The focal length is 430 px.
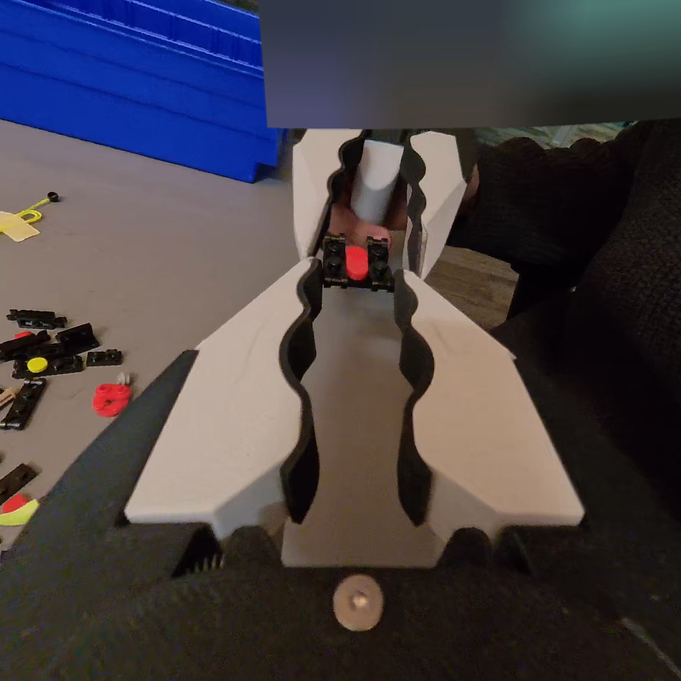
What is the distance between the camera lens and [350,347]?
0.300 metres

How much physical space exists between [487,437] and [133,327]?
0.244m

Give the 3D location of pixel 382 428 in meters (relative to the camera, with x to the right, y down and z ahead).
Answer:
(0.027, 0.051, 0.262)

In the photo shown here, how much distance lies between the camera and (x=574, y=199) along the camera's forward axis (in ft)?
1.013

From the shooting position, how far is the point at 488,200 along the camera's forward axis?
12.39 inches

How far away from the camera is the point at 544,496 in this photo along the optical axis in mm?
66

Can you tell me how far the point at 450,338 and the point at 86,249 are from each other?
0.950 feet

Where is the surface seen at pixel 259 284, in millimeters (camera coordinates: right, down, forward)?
(-59, -44, 321)

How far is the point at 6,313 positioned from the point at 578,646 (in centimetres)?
30.0

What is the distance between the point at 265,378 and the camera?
90mm

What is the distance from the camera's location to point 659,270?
176 millimetres

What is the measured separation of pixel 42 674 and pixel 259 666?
0.025 meters

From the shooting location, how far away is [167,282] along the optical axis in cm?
29.9

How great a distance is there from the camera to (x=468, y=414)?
8.0 cm

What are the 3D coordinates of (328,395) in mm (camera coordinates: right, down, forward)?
(-6, 33, 269)

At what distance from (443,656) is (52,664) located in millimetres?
44

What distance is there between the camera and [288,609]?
52 mm
